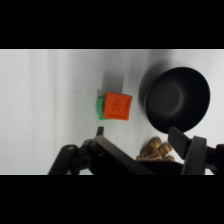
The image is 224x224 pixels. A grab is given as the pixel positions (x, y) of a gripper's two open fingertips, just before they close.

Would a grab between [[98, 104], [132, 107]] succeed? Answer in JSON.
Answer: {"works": true}

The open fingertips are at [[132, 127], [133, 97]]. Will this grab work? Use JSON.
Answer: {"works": false, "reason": "slips"}

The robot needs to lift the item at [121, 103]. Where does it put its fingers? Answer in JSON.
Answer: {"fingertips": [[99, 103], [131, 106]]}

